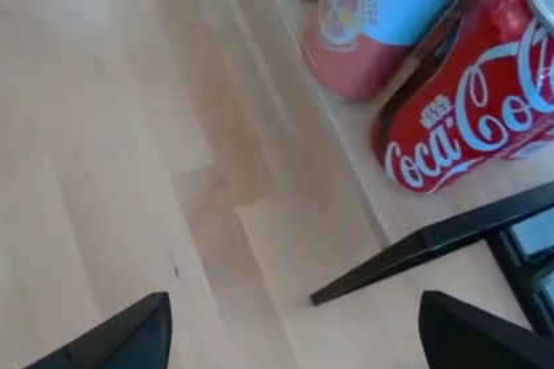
- the red cola can at (528, 53) side relative to gripper (left/right): Right
- tool tip to the red cola can at (528, 53) along axis: 86 millimeters
